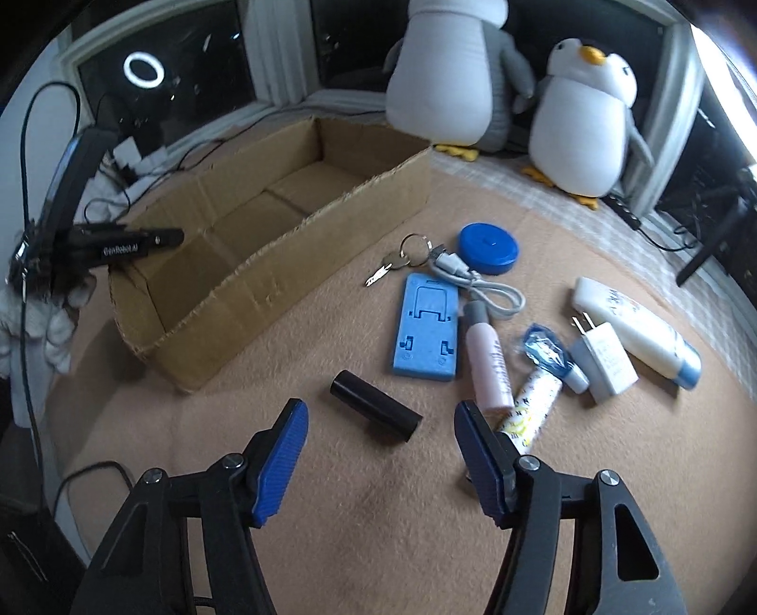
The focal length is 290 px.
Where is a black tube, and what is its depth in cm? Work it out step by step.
Location: (376, 413)
Opposite edges: (334, 378), (415, 430)
Apparent size = sqrt((415 - 334)^2 + (430 - 378)^2) = 96 px
Real size: about 5.2 cm
Distance from the camera = focal length * real size / apparent size = 290 * 5.2 / 96 = 15.7 cm
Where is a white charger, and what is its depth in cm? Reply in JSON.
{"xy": [606, 364], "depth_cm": 14.4}
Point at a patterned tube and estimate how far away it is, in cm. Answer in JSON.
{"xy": [530, 412], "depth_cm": 14.6}
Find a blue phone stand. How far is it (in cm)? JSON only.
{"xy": [426, 331], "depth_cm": 18.0}
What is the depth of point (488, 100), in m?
0.25
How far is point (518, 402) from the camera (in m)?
0.15
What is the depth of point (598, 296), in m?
0.17
